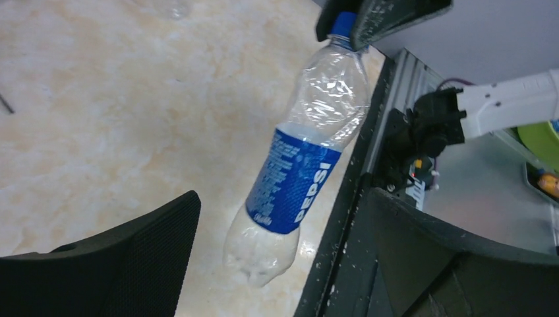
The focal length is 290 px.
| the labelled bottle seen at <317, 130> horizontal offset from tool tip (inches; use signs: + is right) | +1 |
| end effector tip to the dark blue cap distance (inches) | 5 |
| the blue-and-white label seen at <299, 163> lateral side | right |
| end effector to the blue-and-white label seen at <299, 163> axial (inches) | 2 |
